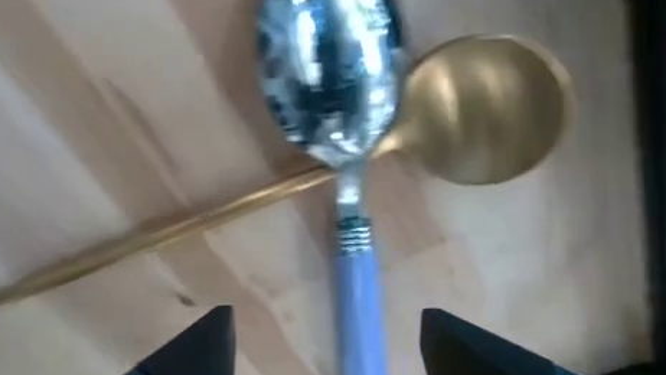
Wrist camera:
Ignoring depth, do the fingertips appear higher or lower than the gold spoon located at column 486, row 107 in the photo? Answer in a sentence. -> In the photo, the fingertips appear lower than the gold spoon located at column 486, row 107.
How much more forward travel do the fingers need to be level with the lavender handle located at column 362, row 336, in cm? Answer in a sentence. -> The approach-axis offset between the TCP and the lavender handle located at column 362, row 336 is 4.7 centimeters.
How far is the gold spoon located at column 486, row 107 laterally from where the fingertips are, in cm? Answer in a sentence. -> The left/right gap between the gripper fingers and the gold spoon located at column 486, row 107 measures 3.9 centimeters to the right.
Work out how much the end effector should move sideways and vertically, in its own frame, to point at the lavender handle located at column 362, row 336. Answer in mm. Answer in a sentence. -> Aligning the claw with the lavender handle located at column 362, row 336 in the gripper's own frame takes 13 millimeters to the right and 32 millimeters down.
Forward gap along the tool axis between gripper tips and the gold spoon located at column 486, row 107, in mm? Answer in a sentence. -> Along the gripper's pointing direction, the gold spoon located at column 486, row 107 lies ahead of the fingertips by 30 millimeters.
